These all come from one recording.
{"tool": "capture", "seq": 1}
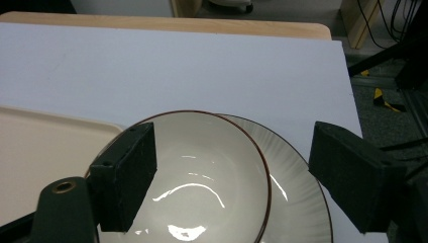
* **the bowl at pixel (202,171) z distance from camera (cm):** 19
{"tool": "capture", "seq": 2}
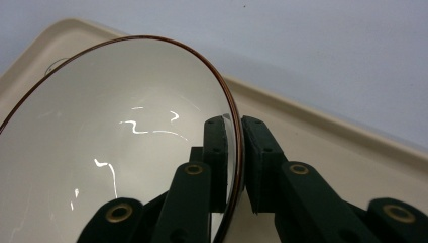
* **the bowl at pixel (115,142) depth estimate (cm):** 14
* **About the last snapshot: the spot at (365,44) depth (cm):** 14
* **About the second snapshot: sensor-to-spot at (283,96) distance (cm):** 14
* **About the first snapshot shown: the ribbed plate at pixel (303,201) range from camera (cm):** 17
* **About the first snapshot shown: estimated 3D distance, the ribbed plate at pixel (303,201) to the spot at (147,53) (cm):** 31
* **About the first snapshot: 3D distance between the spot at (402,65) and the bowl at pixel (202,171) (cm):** 164
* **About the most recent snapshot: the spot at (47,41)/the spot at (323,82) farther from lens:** spot at (47,41)
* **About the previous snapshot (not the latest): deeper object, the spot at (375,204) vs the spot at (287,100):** spot at (287,100)
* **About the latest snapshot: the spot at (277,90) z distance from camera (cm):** 14
